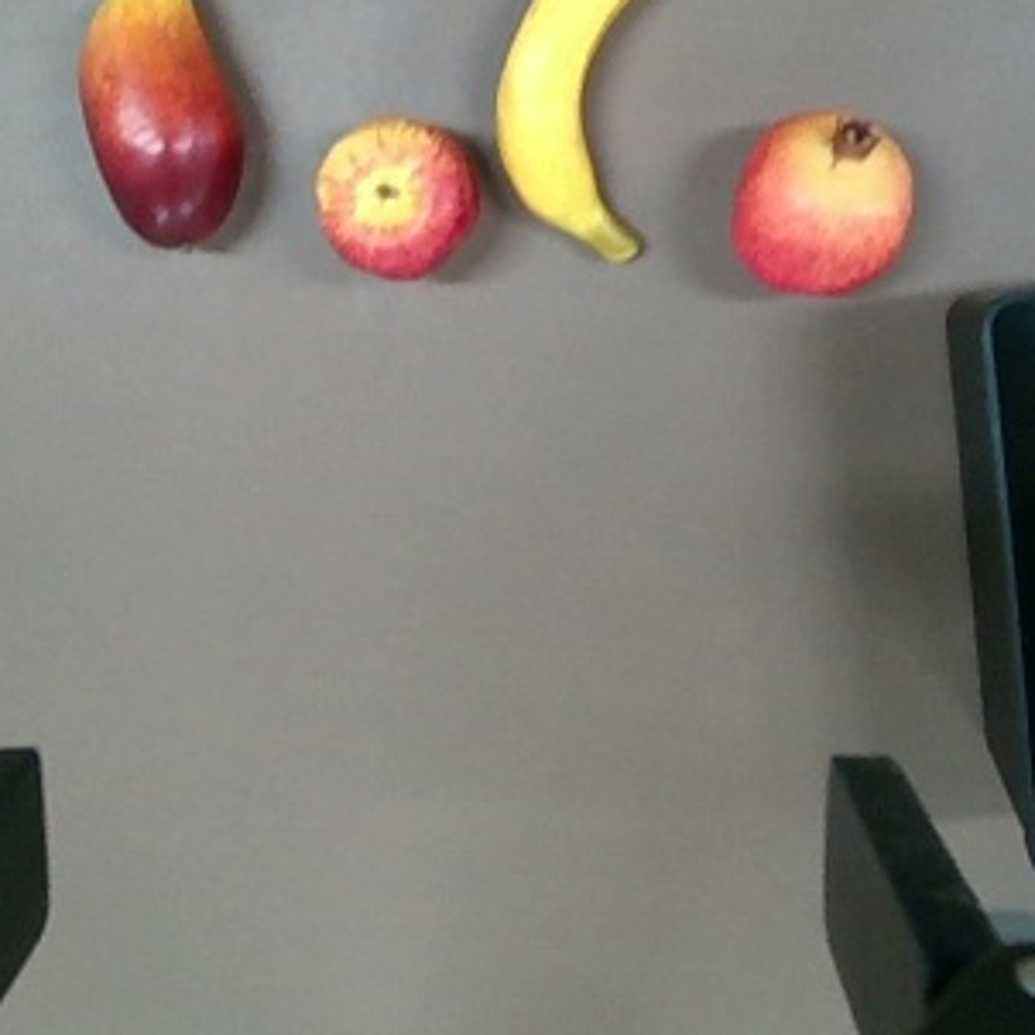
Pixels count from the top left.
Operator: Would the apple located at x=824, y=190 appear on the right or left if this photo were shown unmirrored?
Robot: right
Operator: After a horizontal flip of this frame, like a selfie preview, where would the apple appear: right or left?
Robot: left
